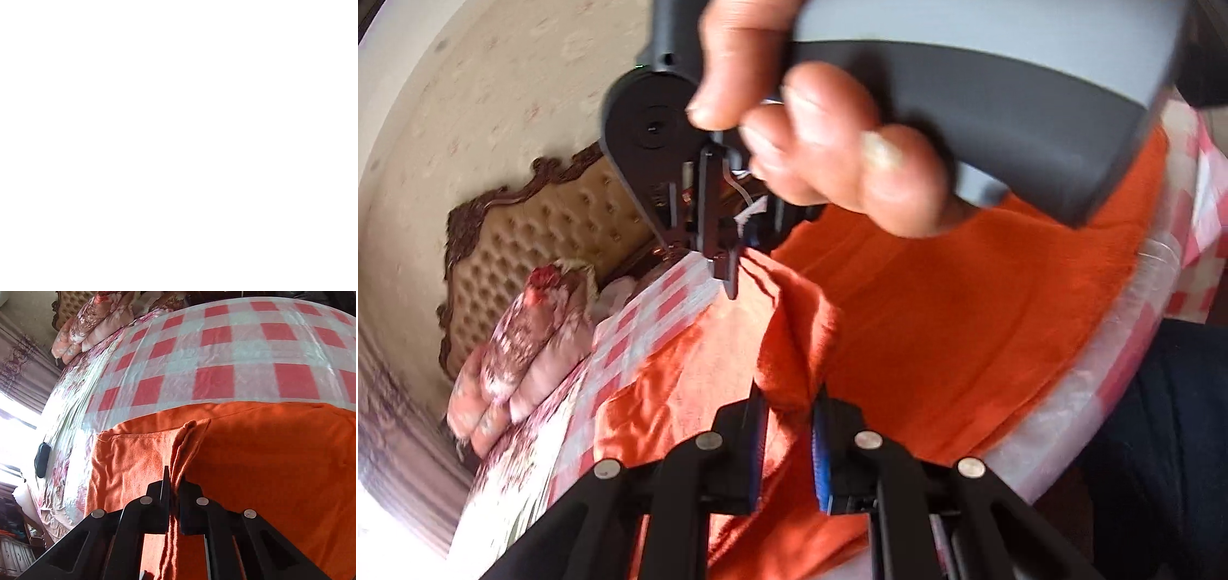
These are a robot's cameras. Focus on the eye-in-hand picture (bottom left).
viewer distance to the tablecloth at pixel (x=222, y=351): 20 cm
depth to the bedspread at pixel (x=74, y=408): 69 cm
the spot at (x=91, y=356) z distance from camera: 91 cm
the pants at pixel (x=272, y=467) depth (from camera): 11 cm
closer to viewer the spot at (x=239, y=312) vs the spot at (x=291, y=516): The spot at (x=291, y=516)
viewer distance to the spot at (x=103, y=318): 73 cm
